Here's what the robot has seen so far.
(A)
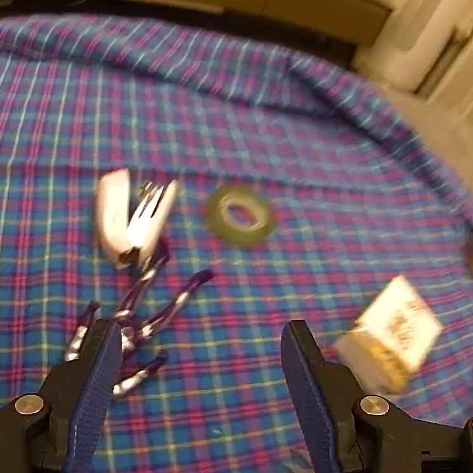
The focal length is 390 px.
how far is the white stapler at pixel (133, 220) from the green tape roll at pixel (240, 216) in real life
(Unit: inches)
3.3 in
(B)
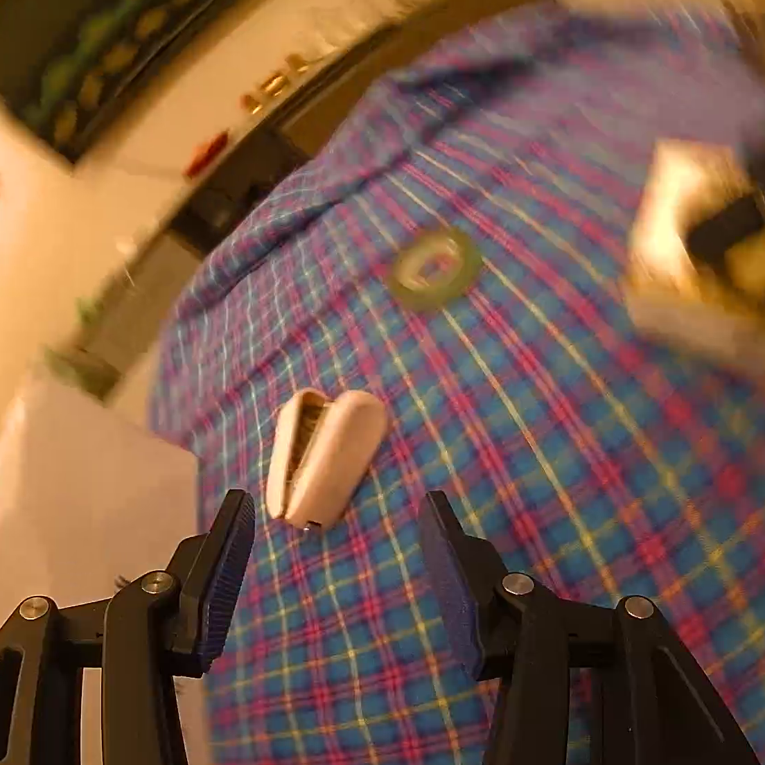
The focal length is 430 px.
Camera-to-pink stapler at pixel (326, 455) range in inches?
5.7 in
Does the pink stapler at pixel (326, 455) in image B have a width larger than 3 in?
no
